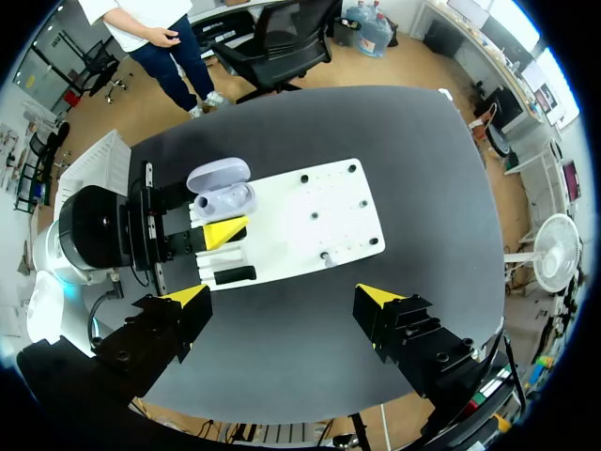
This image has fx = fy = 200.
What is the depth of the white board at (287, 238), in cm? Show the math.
Real size ≈ 15.9 cm
Edges: (273, 175), (296, 275)
Size in the image = √((296 - 273)² + (275 - 175)²) = 103 px
Distance = focal length · real size / size in the image = 200 · 15.9 / 103 = 30.9 cm
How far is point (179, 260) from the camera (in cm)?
30.4
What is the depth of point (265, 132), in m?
0.335
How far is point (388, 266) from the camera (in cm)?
28.7
